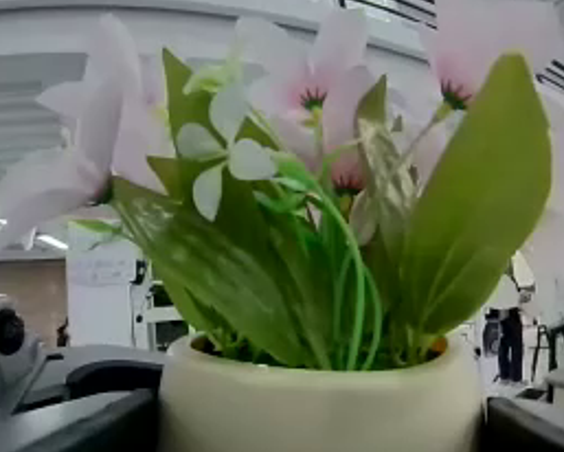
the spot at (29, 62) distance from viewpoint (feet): 5
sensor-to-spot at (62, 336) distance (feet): 17
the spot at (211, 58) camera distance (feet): 5
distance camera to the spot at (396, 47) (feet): 6
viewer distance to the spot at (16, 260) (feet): 17
